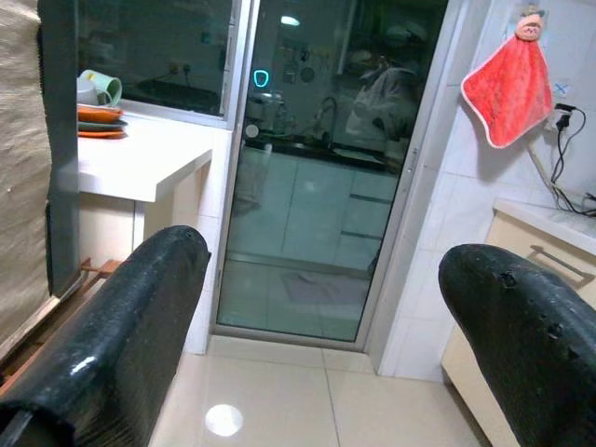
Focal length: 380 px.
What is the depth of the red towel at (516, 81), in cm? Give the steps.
Real size ≈ 22.8 cm
Opposite edges: (491, 57), (549, 113)
Size in the image = √((549 - 491)² + (113 - 57)²) = 81 px
Depth = focal length × real size / size in the image = 380 × 22.8 / 81 = 107.0 cm
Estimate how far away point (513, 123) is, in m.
1.04
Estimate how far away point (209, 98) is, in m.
1.14
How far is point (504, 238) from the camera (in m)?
1.16
